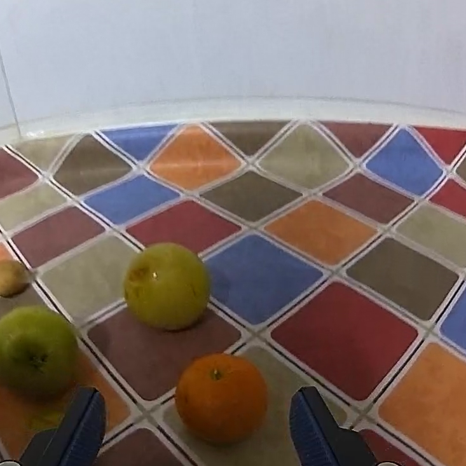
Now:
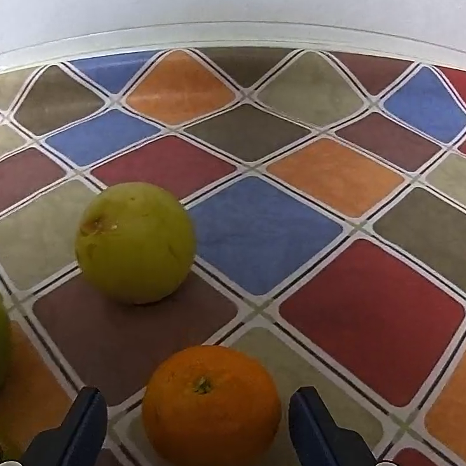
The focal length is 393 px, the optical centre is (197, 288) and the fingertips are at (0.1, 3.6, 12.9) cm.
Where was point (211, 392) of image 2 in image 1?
[222, 378]
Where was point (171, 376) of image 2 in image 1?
[195, 370]
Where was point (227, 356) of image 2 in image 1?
[233, 360]
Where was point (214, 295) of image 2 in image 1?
[224, 324]
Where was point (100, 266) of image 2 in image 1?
[144, 302]
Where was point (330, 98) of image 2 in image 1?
[320, 164]
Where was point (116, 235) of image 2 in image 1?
[156, 281]
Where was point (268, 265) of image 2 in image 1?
[264, 302]
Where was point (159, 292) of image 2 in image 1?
[185, 322]
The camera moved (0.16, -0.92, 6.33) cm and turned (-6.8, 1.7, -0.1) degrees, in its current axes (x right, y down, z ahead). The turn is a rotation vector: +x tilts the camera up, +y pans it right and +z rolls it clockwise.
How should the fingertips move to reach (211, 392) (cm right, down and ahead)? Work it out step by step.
In image 1: (222, 378)
Lens distortion: small
With the camera's turn undone = (222, 378) rotated by (6.8, -1.7, 0.1) degrees = (210, 330)
Disparity in y = 330 − 392 = -62 px
Pixels from centre = 330 − 288 = 42 px
Depth = (focal length × move down − pixels from centre × move ahead) / disparity = (393 × (-0.92) − 42 × 6.33) / (-62) = (-361.56 − 265.86) / (-62) = -627.42 / (-62) = 10.1 cm
Right of the camera = (x − centre x) × depth / focal length = (211 − 197) × 10.1 / 393 = 0.4 cm
Down from the camera = (y − centre y) × depth / focal length = (392 − 288) × 10.1 / 393 = 2.7 cm
From the fingertips = (right, down, depth) − fingertips = (0.4, 2.7, 10.1) − (0.1, 3.6, 12.9) = (0.3, -0.9, -2.8) cm
Between the fingers? maybe
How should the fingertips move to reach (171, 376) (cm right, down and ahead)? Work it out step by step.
In image 1: (195, 370)
Lens distortion: small
With the camera's turn undone = (195, 370) rotated by (6.8, -1.7, 0.1) degrees = (183, 322)
Disparity in y = 322 − 376 = -54 px
Pixels from centre = 322 − 288 = 34 px
Depth = (focal length × move down − pixels from centre × move ahead) / disparity = (393 × (-0.92) − 34 × 6.33) / (-54) = (-361.56 − 215.22) / (-54) = -576.78 / (-54) = 10.7 cm
Right of the camera = (x − centre x) × depth / focal length = (171 − 197) × 10.7 / 393 = -0.7 cm
Down from the camera = (y − centre y) × depth / focal length = (376 − 288) × 10.7 / 393 = 2.4 cm
From the fingertips = (right, down, depth) − fingertips = (-0.7, 2.4, 10.7) − (0.1, 3.6, 12.9) = (-0.8, -1.2, -2.2) cm
Between the fingers? maybe
